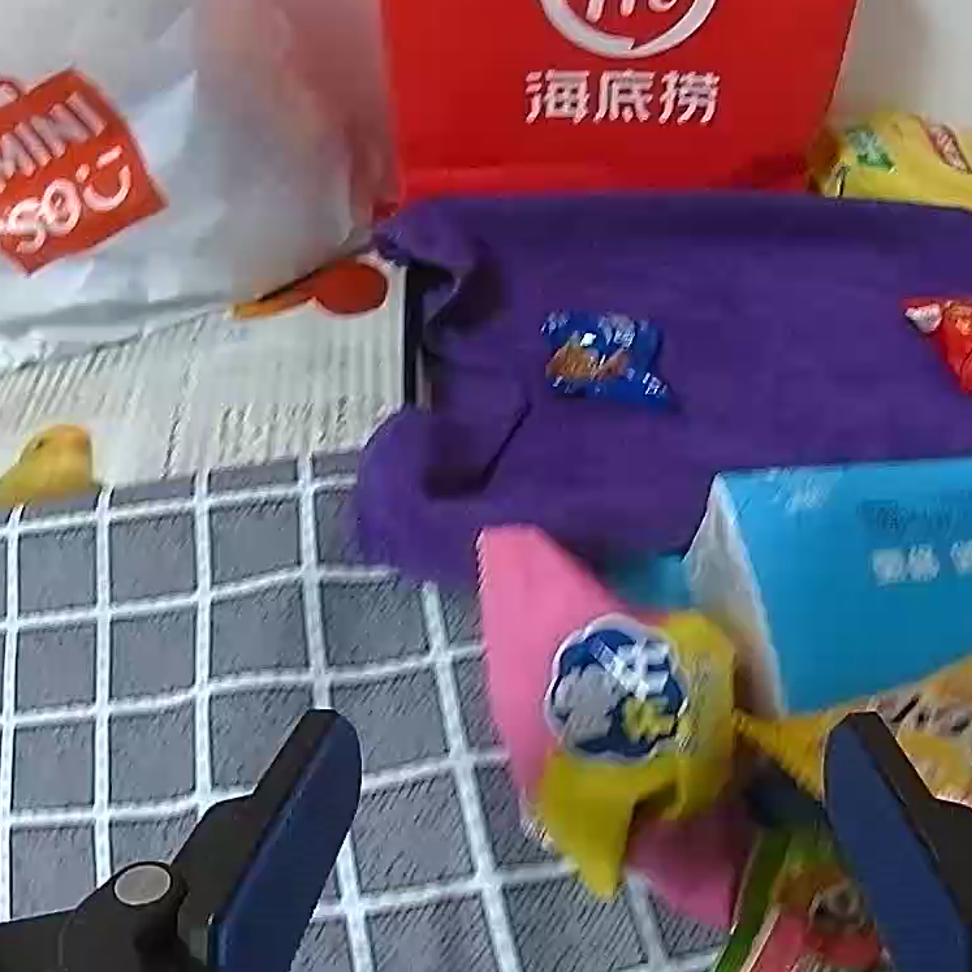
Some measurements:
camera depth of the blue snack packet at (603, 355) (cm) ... 33.4
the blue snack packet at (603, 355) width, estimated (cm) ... 4.5
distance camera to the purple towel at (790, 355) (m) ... 0.365
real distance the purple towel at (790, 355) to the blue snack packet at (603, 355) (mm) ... 95
